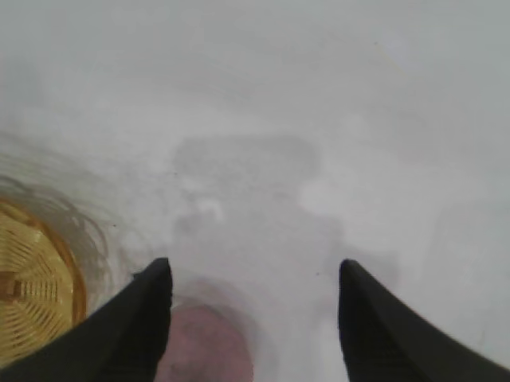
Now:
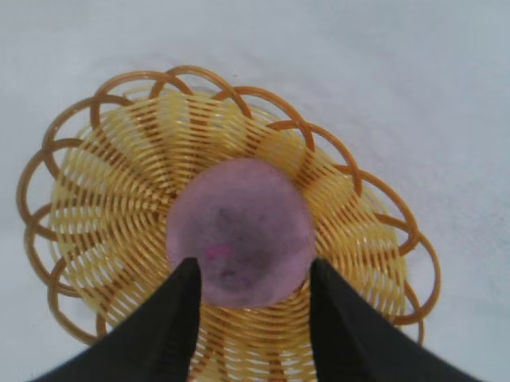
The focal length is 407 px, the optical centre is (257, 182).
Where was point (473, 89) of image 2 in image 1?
[121, 85]
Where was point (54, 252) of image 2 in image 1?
out of view
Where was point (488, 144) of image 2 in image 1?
[150, 124]
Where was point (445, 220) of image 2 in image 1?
[137, 197]
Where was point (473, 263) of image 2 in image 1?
[172, 221]
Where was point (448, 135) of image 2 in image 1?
[114, 130]
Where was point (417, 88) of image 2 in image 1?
[75, 102]
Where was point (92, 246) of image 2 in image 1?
out of view
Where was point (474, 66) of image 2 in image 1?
[114, 66]
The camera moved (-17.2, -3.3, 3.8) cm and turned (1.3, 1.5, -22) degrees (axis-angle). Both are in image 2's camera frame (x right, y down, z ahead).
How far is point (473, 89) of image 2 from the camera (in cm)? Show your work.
In image 1: (121, 85)
Lens distortion: small
Corrected for the turn = (121, 85) rotated by (-1.3, -1.5, 22) degrees = (155, 48)
Disparity in x = 155 - 473 = -318 px
Pixels from centre = 155 - 257 = -102 px
Depth = (focal length · move right - pixels from centre · move ahead) / disparity = (407 · (-17.2) - (-102) · 3.8) / (-318) = (-7000.4 - (-387.6)) / (-318) = -6612.8 / (-318) = 20.8 cm
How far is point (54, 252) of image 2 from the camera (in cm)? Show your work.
In image 1: out of view, so can't triangulate
Estimated depth ≈ 17.9 cm
